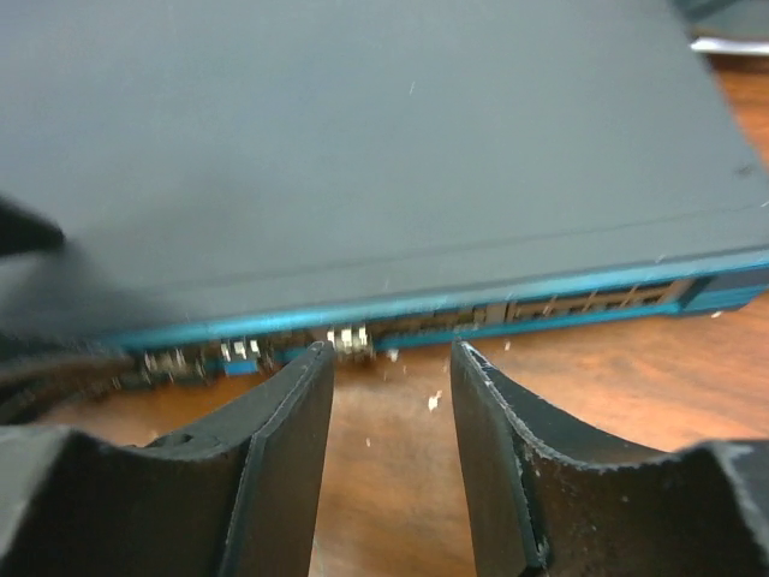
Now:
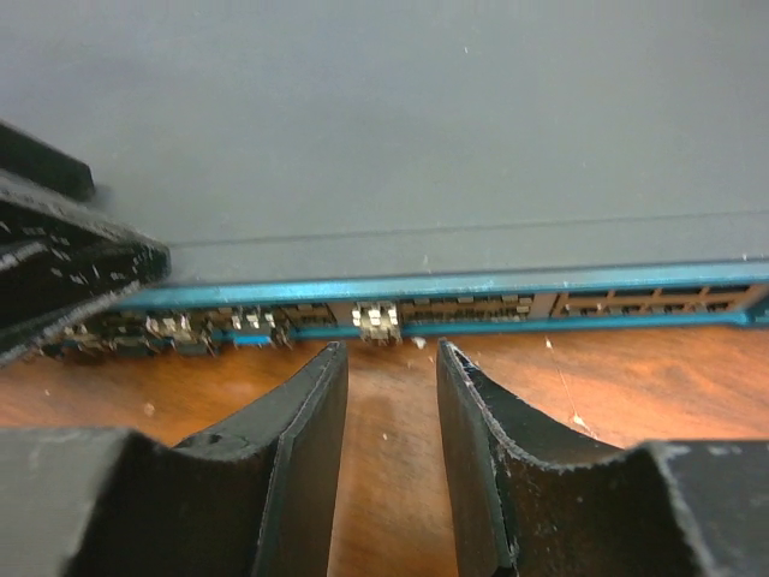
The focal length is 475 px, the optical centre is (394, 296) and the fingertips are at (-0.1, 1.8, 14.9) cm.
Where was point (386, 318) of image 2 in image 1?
[357, 338]
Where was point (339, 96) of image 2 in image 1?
[300, 142]
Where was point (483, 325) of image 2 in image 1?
[447, 334]
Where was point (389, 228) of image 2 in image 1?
[353, 257]
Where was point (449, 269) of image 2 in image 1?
[408, 289]
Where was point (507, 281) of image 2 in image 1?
[460, 296]
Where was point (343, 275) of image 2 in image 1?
[315, 302]
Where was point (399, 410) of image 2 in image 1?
[379, 418]
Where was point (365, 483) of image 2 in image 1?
[350, 486]
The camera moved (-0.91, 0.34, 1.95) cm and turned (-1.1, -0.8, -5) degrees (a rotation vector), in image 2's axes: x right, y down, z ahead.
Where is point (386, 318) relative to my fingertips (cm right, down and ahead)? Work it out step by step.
Same point in image 1: (357, 338)
Lens distortion: small
With the camera's turn undone = (357, 338) rotated by (1.1, 0.8, 5) degrees = (361, 326)
Shift in x = 361 − 386 = -25 px
Pixels from centre = 361 − 394 = -33 px
Depth = (focal length × move right − pixels from centre × move ahead) / shift = (475 × (-0.91) − (-33) × 1.95) / (-25) = (-432.25 − (-64.35)) / (-25) = -367.9 / (-25) = 14.7 cm
Right of the camera = (x − centre x) × depth / focal length = (386 − 394) × 14.7 / 475 = -0.2 cm
Down from the camera = (y − centre y) × depth / focal length = (318 − 296) × 14.7 / 475 = 0.7 cm
Offset = (right, down, depth) − fingertips = (-0.2, 0.7, 14.7) − (-0.1, 1.8, 14.9) = (-0.1, -1.1, -0.2) cm
Between the fingers? maybe
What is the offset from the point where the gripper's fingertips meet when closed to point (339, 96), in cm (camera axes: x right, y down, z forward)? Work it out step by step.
Same point in image 1: (300, 142)
Lens distortion: small
With the camera's turn undone = (300, 142) rotated by (1.1, 0.8, 5) degrees = (320, 125)
Shift in y = 125 − 96 = 29 px
Pixels from centre = 125 − 296 = -171 px
Depth = (focal length × move down − pixels from centre × move ahead) / shift = (475 × 0.34 − (-171) × 1.95) / 29 = (161.5 − (-333.45)) / 29 = 494.95 / 29 = 17.1 cm
Right of the camera = (x − centre x) × depth / focal length = (339 − 394) × 17.1 / 475 = -2.0 cm
Down from the camera = (y − centre y) × depth / focal length = (96 − 296) × 17.1 / 475 = -7.2 cm
Offset = (right, down, depth) − fingertips = (-2.0, -7.2, 17.1) − (-0.1, 1.8, 14.9) = (-1.9, -9.0, 2.2) cm
Between the fingers? no
